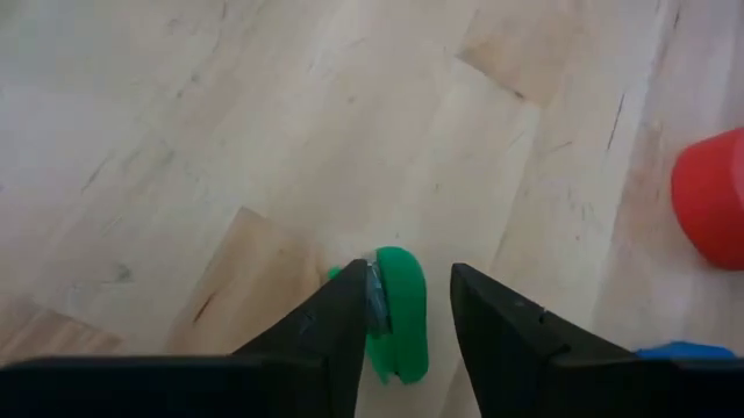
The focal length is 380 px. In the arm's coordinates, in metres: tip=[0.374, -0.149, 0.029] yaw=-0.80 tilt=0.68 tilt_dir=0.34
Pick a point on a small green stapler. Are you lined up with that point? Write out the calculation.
Small green stapler: pixel (399, 312)
Where the gripper would land if lowered straight down: (408, 278)
Error right in the image ≈ -0.003 m
Error up in the image ≈ -0.010 m
Image right, in the arm's axes = (cos(yaw), sin(yaw)) = (cos(-0.80), sin(-0.80)) = (0.697, -0.717)
Image up, in the arm's axes = (-sin(yaw), cos(yaw)) = (0.717, 0.697)
Move = error right × image right + error up × image up = -0.003 × (0.697, -0.717) + (-0.010) × (0.717, 0.697) = (-0.009, -0.005) m
Target = tip + move = (0.374, -0.149) + (-0.009, -0.005) = (0.365, -0.154) m
Distance to move = √((-0.009)² + (-0.005)²) = 0.010 m
Lined up (within 0.02 m)? 0.010 < 0.02, so yes
